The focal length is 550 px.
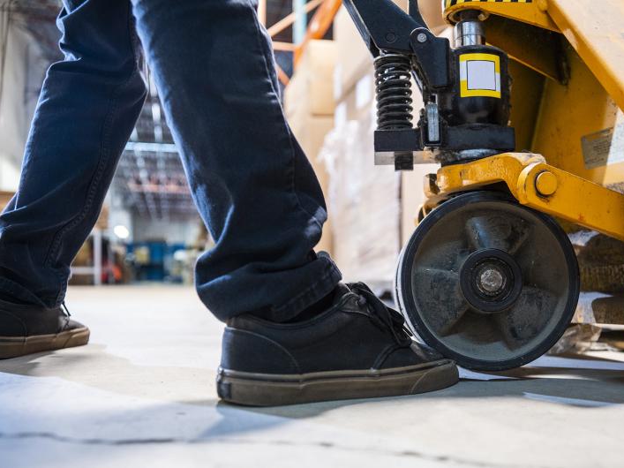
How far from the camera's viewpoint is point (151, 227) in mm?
26501

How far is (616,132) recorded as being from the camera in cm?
133

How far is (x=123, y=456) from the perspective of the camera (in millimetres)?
587

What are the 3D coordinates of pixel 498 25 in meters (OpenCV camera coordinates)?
(0.45, -0.50, 1.34)

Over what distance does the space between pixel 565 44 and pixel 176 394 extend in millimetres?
1275

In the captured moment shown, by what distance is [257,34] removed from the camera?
82 cm

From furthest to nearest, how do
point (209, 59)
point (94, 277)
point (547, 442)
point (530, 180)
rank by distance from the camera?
point (94, 277)
point (530, 180)
point (209, 59)
point (547, 442)

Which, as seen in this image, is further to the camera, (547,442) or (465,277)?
(465,277)

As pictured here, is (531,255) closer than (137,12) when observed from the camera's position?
No

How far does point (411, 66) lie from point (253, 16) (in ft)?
1.59

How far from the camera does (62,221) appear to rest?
47.8 inches

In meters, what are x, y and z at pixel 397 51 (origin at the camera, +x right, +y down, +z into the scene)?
(0.17, -0.37, 1.13)

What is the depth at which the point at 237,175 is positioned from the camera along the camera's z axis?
31.2 inches

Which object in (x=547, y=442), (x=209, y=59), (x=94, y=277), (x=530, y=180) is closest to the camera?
(x=547, y=442)

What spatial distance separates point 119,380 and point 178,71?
1.88 feet

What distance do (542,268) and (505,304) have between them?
5.0 inches

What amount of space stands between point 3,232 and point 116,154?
30 centimetres

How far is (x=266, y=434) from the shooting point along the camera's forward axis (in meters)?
0.67

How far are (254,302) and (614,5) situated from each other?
96cm

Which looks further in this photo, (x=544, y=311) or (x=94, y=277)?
(x=94, y=277)

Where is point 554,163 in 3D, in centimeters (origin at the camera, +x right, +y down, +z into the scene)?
(67, -19, 153)

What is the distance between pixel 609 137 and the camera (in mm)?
1348

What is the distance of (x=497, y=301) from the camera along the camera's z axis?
107 centimetres
